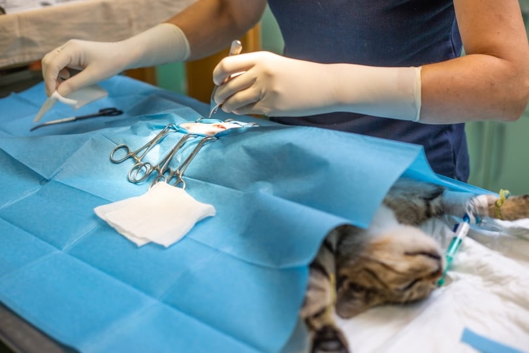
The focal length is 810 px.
<question>What's the depth of the white cloth at [155, 215] in this frame in centimetres? Round it.</question>
<answer>90 centimetres</answer>
<question>What's the depth of the scissors at [81, 117] in this frame in centimetres? Round it.</question>
<answer>123 centimetres</answer>
<question>What's the depth of the white latex glove at [315, 87] in this frame in centimetres? Round it.</question>
<answer>94 centimetres</answer>
<question>How long is the white cloth at [155, 215] at its longest point in centimetres? Round it.</question>
<answer>13 centimetres</answer>
